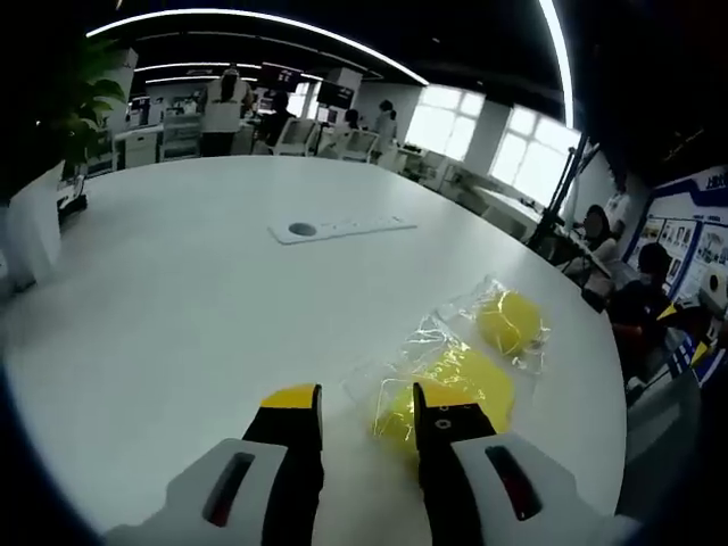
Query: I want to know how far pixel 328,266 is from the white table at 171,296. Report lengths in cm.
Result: 18.5 cm
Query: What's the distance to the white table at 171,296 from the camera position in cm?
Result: 17.5 cm
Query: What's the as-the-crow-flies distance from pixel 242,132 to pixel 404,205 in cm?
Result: 260.0 cm
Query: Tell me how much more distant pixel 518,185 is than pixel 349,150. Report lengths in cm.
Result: 112.3 cm
